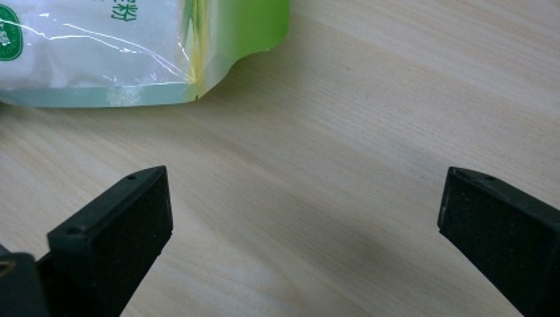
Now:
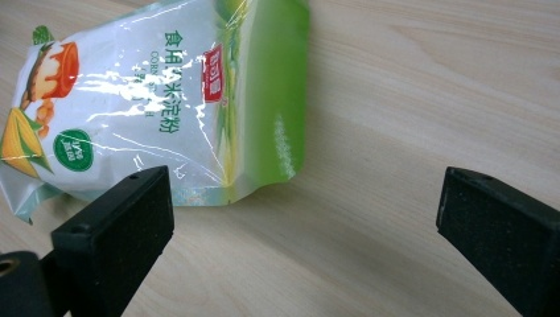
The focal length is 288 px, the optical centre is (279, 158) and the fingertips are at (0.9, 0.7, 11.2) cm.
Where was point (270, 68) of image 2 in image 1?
out of view
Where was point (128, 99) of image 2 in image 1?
out of view
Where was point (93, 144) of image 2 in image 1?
[22, 27]
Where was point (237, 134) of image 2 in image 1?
[207, 20]
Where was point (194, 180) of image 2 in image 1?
[155, 75]
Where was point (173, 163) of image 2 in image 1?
[129, 55]
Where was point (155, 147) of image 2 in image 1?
[105, 35]
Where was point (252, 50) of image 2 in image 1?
out of view
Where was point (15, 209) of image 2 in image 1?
out of view
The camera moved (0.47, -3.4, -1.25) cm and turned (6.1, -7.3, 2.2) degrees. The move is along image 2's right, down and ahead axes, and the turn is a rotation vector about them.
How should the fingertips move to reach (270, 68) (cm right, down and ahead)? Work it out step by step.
Same point in image 1: out of view, so can't triangulate
Depth ≈ 15.5 cm
Right of the camera = (x - centre x) × depth / focal length = (270 - 279) × 15.5 / 288 = -0.5 cm
Down from the camera = (y - centre y) × depth / focal length = (68 - 158) × 15.5 / 288 = -4.8 cm
Offset = (right, down, depth) - fingertips = (-0.5, -4.8, 15.5) - (0.9, 0.7, 11.2) = (-1.4, -5.5, 4.3) cm
Between the fingers? no
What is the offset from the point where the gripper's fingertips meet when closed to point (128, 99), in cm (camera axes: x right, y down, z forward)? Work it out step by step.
Same point in image 1: out of view, so can't triangulate
Depth ≈ 17.3 cm
Right of the camera = (x - centre x) × depth / focal length = (128 - 279) × 17.3 / 288 = -9.1 cm
Down from the camera = (y - centre y) × depth / focal length = (99 - 158) × 17.3 / 288 = -3.5 cm
Offset = (right, down, depth) - fingertips = (-9.1, -3.5, 17.3) - (0.9, 0.7, 11.2) = (-10.0, -4.2, 6.1) cm
Between the fingers? no
